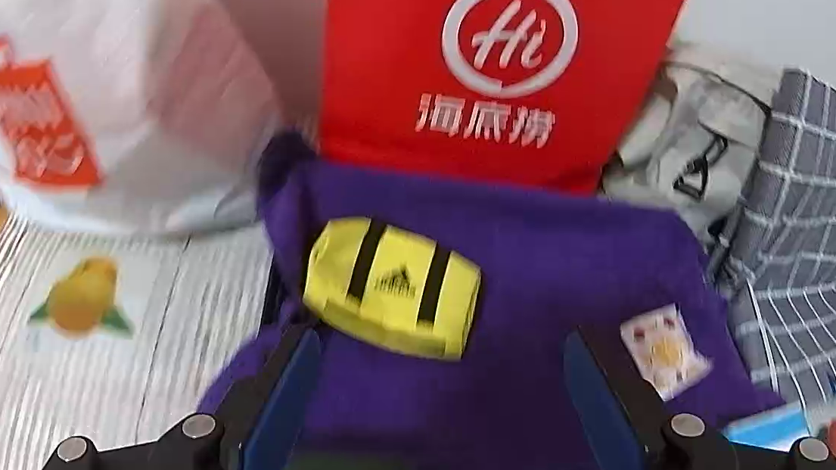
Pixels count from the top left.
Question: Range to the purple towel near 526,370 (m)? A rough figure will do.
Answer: ~0.29 m.

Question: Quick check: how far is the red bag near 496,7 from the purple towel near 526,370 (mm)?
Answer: ~229 mm.

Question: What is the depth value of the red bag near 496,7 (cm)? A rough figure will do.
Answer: ~26 cm.

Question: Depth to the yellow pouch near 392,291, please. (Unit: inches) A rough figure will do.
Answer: ~11 in.

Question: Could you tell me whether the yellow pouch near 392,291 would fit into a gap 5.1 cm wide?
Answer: Nope.

